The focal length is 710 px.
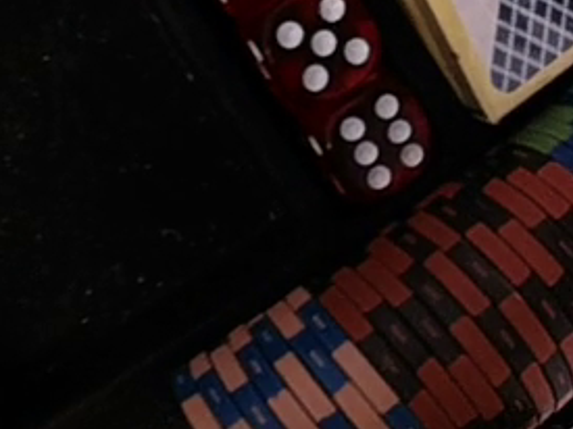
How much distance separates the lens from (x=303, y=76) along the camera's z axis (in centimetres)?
9.5

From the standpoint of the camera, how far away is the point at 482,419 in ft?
0.292

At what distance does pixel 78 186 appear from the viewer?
4.19 inches

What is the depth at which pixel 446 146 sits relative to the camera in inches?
4.07

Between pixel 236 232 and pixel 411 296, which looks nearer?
pixel 411 296

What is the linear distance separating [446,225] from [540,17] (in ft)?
0.109

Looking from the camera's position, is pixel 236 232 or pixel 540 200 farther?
pixel 236 232

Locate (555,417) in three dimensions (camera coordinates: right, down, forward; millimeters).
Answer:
(42, 34, 106)

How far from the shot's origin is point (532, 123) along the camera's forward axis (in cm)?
10.1

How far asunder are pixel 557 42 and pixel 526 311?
4.0cm

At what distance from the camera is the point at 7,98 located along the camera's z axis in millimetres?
100

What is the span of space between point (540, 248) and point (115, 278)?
65mm

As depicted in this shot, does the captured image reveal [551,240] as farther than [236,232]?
No

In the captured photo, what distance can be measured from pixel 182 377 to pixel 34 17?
5.6cm

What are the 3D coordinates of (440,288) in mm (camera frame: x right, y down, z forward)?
(20, 10, 91)

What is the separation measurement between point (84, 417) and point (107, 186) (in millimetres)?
36

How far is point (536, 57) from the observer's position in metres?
0.097

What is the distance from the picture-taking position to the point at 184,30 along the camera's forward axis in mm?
94

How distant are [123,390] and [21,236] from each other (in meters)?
0.028

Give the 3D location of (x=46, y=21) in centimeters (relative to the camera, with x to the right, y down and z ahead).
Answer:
(-3.6, -2.7, 9.8)

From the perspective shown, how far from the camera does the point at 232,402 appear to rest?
93mm
